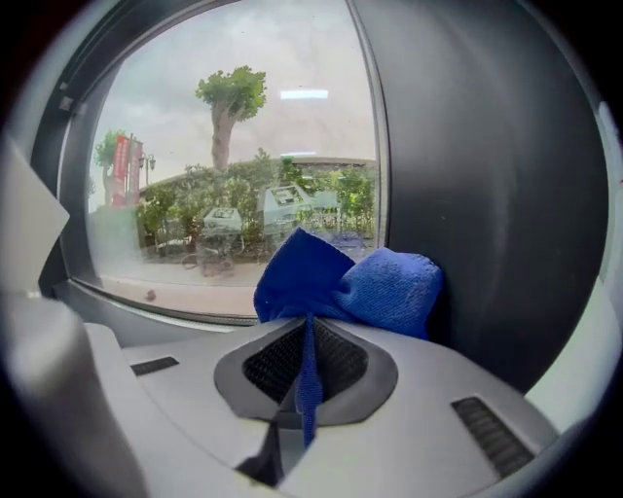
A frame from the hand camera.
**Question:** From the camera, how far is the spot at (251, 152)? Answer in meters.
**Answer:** 0.356 meters.

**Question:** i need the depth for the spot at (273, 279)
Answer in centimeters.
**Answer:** Estimated at 10.4 centimeters.

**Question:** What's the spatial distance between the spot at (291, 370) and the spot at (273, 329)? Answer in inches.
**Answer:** roughly 1.5 inches

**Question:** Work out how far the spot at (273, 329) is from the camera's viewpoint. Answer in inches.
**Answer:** Looks like 3.0 inches.

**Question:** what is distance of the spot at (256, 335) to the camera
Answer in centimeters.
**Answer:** Around 6.8 centimeters.

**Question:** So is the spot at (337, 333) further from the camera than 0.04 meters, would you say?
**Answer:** yes

